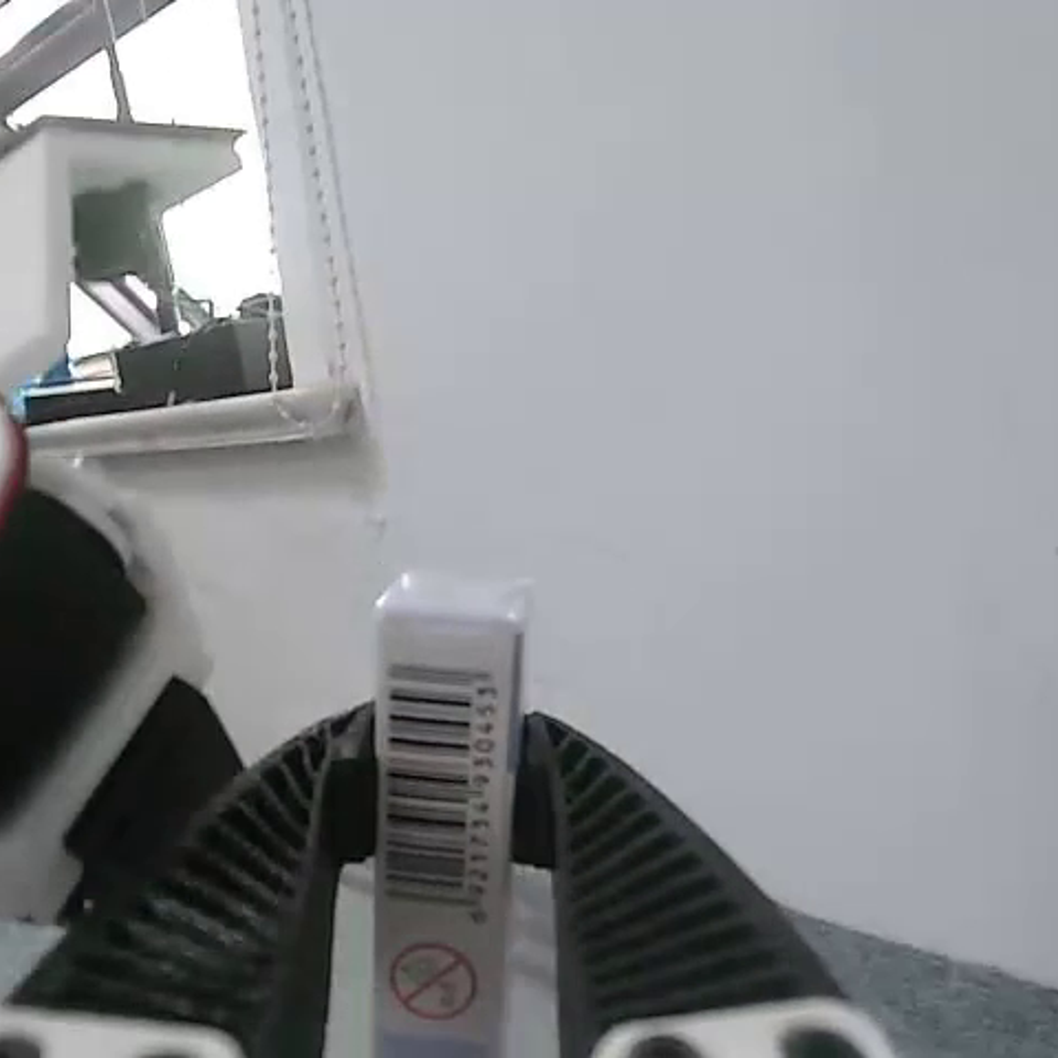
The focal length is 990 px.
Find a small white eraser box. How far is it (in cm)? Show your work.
Location: (452, 640)
Endpoints: (377, 814), (511, 818)
Span in pixels = √((511 − 377)² + (818 − 814)²) = 134 px
True span ≈ 1.7 cm
Depth = focal length × true span ÷ span in pixels = 990 × 1.7 ÷ 134 = 12.6 cm
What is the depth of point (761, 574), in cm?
45.4
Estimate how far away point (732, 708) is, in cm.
47.8
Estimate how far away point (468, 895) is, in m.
0.124
